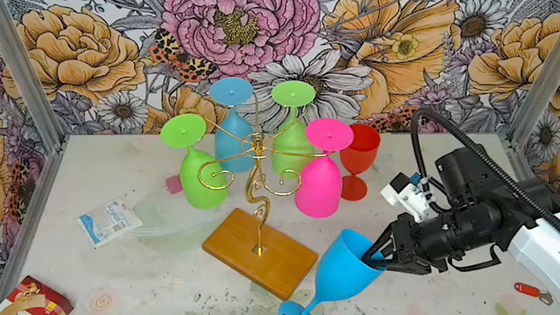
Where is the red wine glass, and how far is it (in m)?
(360, 156), 1.042 m
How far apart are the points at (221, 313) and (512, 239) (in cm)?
56.7
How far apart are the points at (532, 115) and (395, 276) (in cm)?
57.8
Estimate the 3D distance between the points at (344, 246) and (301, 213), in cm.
19.6
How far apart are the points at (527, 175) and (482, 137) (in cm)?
14.2
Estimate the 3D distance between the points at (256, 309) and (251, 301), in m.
0.021
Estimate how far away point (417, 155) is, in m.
0.719
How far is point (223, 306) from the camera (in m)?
0.951
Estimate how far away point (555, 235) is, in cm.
51.2
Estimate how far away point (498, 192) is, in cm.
55.2
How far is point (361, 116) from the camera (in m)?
1.252
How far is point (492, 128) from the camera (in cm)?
128.6
